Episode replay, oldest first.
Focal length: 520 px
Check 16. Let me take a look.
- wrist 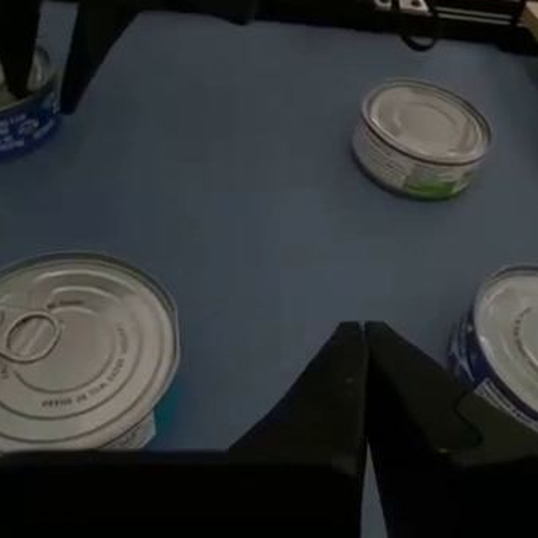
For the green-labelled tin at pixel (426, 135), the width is 7.8 cm.
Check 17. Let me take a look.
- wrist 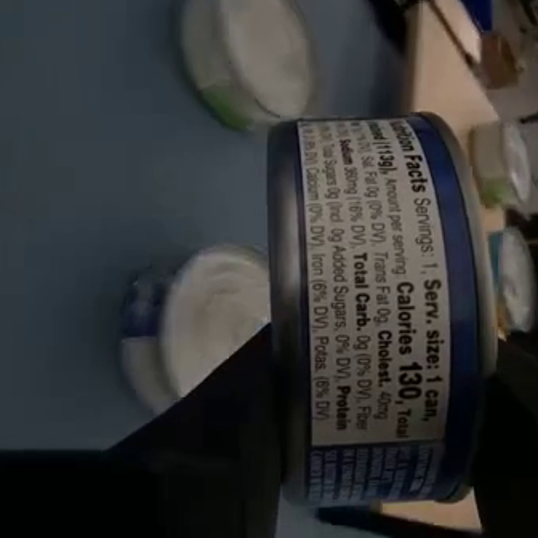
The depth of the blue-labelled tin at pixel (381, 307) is 8.0 cm.
